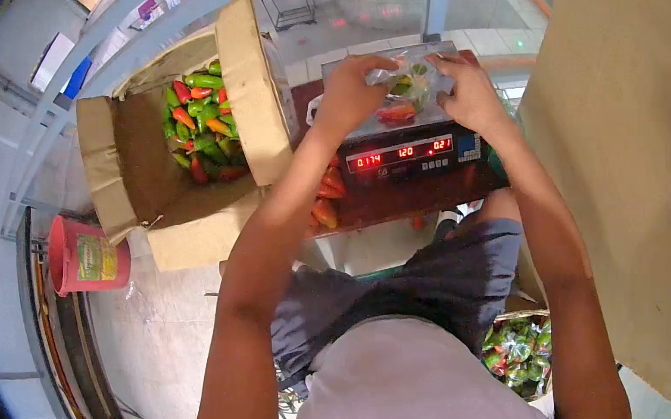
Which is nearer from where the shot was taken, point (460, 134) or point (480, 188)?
point (460, 134)

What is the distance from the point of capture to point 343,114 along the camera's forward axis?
288 millimetres

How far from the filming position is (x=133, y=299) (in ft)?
4.341

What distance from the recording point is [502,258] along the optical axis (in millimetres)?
424

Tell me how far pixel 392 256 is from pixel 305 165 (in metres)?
0.766

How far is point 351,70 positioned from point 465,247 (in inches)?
16.09

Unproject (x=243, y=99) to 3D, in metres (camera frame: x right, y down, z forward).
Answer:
(-0.133, -0.155, 0.339)

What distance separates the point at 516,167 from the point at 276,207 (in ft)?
0.941

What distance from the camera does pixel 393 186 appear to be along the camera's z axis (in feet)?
1.967

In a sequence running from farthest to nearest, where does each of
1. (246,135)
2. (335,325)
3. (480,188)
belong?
(480,188) > (335,325) > (246,135)

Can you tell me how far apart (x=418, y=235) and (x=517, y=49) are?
3.782ft

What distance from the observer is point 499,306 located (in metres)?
0.426

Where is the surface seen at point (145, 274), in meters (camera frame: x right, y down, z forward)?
(-1.188, 0.410, 1.304)

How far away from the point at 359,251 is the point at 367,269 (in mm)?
80

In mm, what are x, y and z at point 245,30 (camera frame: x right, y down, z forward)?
(-132, -246, 294)

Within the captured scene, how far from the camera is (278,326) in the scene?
19.80 inches

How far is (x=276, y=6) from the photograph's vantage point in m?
2.950

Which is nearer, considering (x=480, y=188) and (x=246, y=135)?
(x=246, y=135)

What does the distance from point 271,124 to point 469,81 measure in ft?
0.897

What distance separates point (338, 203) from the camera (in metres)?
0.630

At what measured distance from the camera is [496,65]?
96.3 centimetres

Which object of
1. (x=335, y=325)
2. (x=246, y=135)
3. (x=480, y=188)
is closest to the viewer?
(x=246, y=135)
